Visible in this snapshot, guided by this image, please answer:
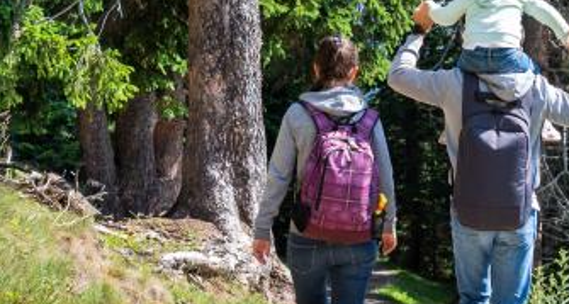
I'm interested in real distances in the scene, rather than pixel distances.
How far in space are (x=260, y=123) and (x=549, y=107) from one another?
670cm

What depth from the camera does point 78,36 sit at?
11.4 m

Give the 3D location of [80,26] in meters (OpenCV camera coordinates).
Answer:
(-1.81, -1.13, 11.58)

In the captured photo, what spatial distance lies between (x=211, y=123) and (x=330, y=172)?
6349mm

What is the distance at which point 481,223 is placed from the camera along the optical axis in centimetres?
573

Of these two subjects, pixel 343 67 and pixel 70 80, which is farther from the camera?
pixel 70 80

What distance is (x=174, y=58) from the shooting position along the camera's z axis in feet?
45.4

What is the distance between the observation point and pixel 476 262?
591 centimetres

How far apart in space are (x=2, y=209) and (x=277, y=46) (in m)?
7.11

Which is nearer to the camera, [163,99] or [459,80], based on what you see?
[459,80]

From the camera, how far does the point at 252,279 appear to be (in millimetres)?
11488

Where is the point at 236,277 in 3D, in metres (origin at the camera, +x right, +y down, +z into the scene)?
(-0.41, 1.10, 11.30)

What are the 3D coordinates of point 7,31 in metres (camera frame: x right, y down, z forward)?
(-2.15, -0.95, 10.20)

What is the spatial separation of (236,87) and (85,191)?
3720 millimetres

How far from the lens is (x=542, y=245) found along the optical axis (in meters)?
21.1

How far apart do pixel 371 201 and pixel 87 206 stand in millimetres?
5364

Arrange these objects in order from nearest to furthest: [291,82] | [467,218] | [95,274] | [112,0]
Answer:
[467,218], [95,274], [112,0], [291,82]

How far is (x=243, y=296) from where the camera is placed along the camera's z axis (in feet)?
36.3

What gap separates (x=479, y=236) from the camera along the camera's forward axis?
19.3ft

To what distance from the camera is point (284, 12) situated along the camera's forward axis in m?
14.3

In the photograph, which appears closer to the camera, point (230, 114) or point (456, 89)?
point (456, 89)

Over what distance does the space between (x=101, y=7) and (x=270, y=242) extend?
5.97m

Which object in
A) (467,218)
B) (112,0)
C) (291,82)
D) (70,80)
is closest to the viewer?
(467,218)
